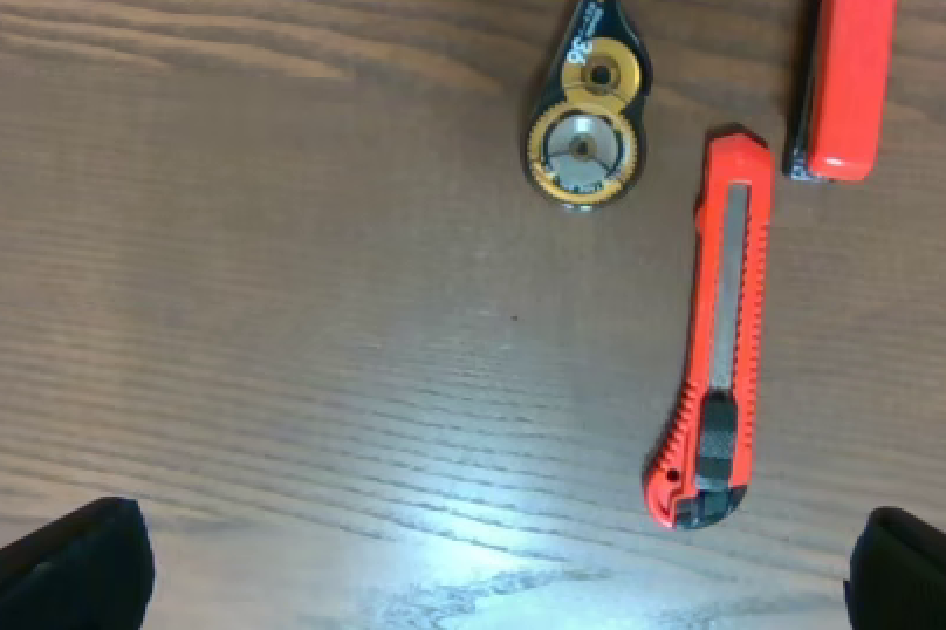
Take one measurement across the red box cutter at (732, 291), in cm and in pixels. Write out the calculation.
True size ≈ 14.6 cm
Edges: (688, 528), (761, 143)
Apparent size = √((761 - 688)² + (528 - 143)²) = 392 px
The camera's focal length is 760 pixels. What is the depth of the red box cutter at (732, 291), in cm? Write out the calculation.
Depth = focal length · true size / apparent size = 760 · 14.6 / 392 = 28.3 cm
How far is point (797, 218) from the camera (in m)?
0.290
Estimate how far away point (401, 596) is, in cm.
30.3
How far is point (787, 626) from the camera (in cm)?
29.1
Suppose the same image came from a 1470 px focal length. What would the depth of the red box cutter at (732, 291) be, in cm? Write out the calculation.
Depth = focal length · true size / apparent size = 1470 · 14.6 / 392 = 54.8 cm
